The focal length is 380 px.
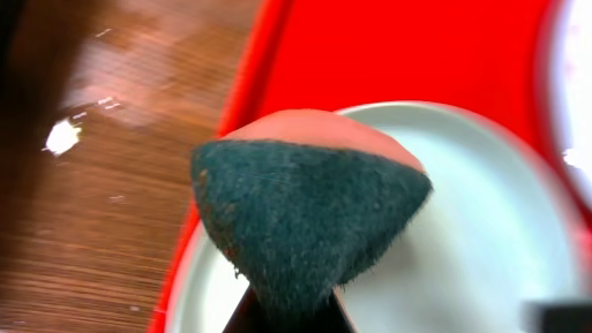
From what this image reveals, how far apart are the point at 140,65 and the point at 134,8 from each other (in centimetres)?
2.3

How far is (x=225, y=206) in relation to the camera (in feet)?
0.229

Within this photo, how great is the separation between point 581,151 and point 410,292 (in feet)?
0.381

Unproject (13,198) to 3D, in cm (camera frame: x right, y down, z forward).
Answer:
(-10.6, 1.2, 13.7)

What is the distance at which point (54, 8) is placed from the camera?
0.462 ft

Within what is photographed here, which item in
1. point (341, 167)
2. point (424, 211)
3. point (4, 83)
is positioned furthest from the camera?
point (424, 211)

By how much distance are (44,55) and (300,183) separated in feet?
0.421

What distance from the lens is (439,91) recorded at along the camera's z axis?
178 millimetres

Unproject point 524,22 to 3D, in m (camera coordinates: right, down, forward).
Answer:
(0.117, -0.074, 0.190)

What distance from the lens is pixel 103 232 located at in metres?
0.145

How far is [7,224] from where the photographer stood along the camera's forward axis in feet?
0.449

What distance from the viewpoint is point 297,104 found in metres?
0.162

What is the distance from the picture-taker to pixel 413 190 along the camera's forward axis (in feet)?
0.255

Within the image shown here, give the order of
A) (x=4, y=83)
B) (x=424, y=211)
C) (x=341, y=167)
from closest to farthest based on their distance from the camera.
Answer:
(x=341, y=167)
(x=4, y=83)
(x=424, y=211)

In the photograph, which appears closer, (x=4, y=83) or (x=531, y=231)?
(x=4, y=83)

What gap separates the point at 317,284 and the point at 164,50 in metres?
0.122

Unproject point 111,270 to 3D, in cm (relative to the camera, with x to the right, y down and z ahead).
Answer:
(-7.2, 4.1, 14.6)

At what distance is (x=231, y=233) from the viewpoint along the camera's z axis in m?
0.070

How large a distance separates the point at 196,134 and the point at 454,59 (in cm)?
12.6

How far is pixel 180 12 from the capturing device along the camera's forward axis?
0.152m

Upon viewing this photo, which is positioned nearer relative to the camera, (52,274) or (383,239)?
(383,239)

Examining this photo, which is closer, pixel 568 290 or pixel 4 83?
pixel 4 83

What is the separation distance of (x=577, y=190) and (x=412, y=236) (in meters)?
0.099
